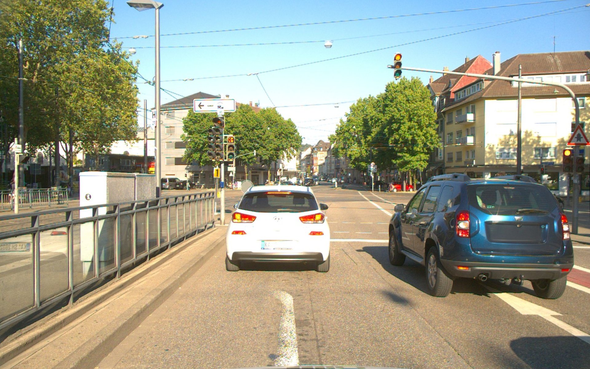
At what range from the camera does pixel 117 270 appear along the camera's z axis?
6.49 meters

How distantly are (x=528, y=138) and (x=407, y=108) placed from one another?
49.9ft

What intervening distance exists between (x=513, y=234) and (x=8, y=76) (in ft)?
143

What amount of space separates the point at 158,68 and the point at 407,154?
199 ft

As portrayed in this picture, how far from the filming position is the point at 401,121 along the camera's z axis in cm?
6580

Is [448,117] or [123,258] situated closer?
[123,258]

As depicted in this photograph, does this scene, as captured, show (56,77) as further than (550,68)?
No

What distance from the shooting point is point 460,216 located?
640cm

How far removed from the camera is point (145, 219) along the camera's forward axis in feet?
26.1

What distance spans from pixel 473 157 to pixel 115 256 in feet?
204

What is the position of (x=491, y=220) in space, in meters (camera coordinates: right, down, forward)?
(2.44, 0.47, 6.32)

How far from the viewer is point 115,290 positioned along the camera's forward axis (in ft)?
19.7

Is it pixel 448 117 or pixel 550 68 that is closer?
pixel 550 68

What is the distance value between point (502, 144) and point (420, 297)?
189 feet

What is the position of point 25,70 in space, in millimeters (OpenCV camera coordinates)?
(-25330, -9809, 45867)

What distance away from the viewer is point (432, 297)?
22.5 ft

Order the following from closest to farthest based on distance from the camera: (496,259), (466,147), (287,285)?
1. (496,259)
2. (287,285)
3. (466,147)

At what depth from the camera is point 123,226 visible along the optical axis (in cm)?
701

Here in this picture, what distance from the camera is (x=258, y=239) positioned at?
8.52m

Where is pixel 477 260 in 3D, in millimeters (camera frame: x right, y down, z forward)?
(2221, 938, 6205)

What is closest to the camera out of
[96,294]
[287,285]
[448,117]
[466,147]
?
[96,294]

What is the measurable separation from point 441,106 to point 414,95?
1253cm

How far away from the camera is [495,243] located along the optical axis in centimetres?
627
